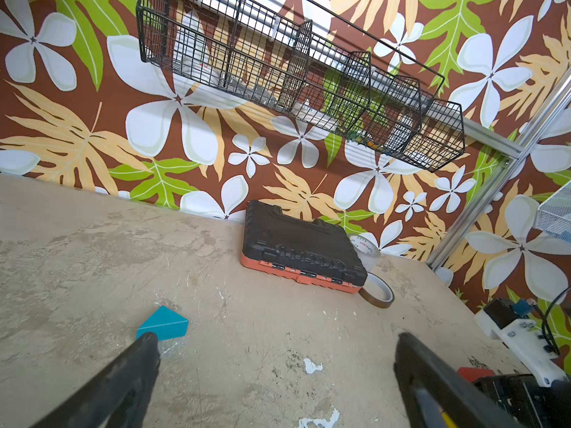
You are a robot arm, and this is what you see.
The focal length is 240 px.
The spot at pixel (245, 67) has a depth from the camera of 18.0 inches.
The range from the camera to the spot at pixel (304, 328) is 16.0 inches.
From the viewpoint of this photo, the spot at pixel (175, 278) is 15.3 inches away.
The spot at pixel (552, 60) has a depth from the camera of 23.4 inches.
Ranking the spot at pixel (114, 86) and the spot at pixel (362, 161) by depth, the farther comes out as the spot at pixel (362, 161).
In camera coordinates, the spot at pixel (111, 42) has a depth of 16.0 inches.
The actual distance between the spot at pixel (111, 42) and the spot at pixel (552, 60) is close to 38.0 inches.
